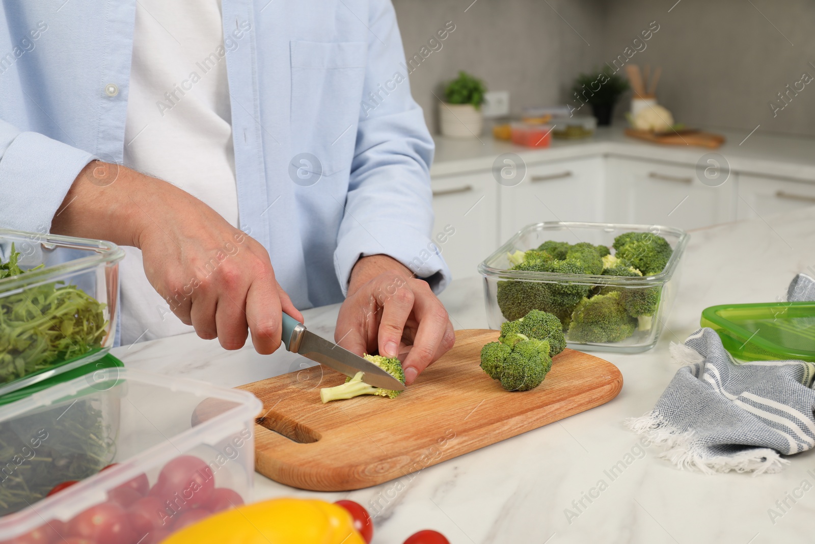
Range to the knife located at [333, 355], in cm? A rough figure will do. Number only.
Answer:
91
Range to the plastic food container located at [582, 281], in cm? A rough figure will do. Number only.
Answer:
98
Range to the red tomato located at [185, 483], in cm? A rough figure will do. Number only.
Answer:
66
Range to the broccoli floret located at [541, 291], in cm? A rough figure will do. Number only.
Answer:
99
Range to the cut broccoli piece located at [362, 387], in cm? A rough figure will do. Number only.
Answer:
90
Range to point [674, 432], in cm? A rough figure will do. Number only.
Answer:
84
